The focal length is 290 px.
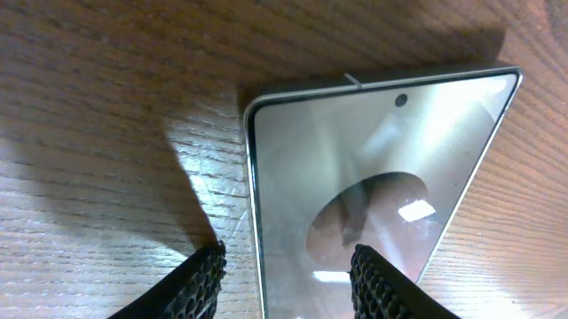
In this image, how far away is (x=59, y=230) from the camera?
74mm

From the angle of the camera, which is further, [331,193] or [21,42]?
[331,193]

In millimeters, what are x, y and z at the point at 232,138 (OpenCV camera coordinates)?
(-14, -5, 74)

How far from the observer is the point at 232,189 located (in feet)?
0.275

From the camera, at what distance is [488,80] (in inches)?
2.97

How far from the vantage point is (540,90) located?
10.4 cm

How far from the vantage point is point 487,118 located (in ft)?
0.275

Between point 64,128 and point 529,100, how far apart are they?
144 millimetres

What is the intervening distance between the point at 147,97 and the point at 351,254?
0.088 meters

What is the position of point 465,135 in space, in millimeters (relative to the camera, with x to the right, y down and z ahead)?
(54, -7, 86)

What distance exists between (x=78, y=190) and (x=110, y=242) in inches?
0.78

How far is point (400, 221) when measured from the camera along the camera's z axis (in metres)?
0.105

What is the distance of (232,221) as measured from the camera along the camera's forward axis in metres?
0.091

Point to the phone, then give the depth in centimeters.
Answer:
(373,151), 8.0 centimeters

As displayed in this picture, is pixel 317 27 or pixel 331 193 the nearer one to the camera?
pixel 317 27

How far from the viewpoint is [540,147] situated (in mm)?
127

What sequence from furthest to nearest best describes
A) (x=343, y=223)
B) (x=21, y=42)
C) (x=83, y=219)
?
(x=343, y=223) > (x=83, y=219) > (x=21, y=42)

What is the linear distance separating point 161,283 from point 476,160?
100mm
